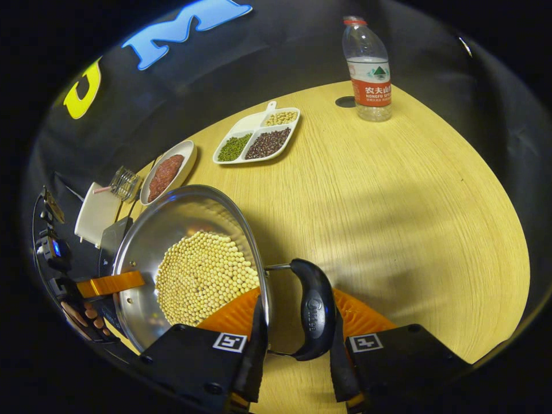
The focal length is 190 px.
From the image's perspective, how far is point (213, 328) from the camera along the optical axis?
0.240ft

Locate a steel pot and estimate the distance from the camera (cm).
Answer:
[186,259], 23.3 cm

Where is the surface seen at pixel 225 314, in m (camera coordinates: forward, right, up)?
(0.090, -0.032, -0.072)

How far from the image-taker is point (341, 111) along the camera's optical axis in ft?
0.95

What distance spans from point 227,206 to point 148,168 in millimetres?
653

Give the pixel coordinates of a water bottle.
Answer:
(367, 69)

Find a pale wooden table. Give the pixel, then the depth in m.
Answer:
[399,218], 0.159 m

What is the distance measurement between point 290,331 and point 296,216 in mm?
144

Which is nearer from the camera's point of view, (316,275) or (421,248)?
(316,275)

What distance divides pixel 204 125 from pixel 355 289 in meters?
0.61

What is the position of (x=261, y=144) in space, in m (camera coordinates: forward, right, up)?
(0.301, -0.026, 0.122)

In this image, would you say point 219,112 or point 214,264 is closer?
point 214,264

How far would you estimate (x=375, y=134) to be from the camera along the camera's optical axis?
9.03 inches

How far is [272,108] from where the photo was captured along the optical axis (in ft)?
1.18

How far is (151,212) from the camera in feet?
0.72

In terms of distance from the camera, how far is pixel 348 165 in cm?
22.1

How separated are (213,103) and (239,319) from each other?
57.2 cm

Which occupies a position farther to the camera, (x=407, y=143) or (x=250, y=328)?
(x=407, y=143)

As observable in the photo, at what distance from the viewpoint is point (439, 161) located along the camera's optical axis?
16.2 centimetres

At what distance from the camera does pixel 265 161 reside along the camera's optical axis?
0.29 meters
